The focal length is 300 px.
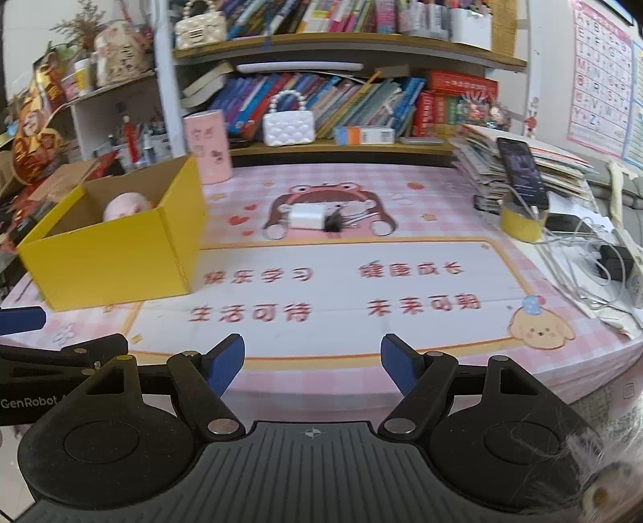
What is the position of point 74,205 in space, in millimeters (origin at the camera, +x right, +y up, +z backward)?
(-404, 106, -390)

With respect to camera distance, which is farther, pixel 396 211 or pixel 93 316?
pixel 396 211

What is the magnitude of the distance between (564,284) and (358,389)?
0.338 m

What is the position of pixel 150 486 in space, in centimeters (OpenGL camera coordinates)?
(-2.8, -3.8, -3.6)

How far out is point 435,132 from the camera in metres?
0.751

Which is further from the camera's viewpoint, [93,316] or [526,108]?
[526,108]

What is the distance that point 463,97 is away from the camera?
613mm

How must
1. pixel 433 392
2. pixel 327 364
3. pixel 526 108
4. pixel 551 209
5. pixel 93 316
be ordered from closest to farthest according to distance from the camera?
pixel 433 392 < pixel 327 364 < pixel 93 316 < pixel 551 209 < pixel 526 108

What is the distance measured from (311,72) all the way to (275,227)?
1.555 ft

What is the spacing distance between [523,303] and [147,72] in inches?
38.01

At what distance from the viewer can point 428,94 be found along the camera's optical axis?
2.165 feet

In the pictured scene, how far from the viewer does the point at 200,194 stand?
1.505 feet

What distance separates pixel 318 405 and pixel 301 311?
11.0 centimetres

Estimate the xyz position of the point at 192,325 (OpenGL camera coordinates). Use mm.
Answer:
(-128, -63, -305)

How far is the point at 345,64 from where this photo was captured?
0.619 meters

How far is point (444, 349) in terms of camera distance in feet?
0.872

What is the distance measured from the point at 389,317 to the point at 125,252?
29.8 centimetres

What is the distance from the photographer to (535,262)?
14.24 inches

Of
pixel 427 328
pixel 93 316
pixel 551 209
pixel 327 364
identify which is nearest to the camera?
pixel 327 364

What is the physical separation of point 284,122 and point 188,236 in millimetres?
446

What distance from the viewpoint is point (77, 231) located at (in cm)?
26.0

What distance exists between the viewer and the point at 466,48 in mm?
505

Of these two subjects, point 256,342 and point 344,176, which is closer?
point 256,342
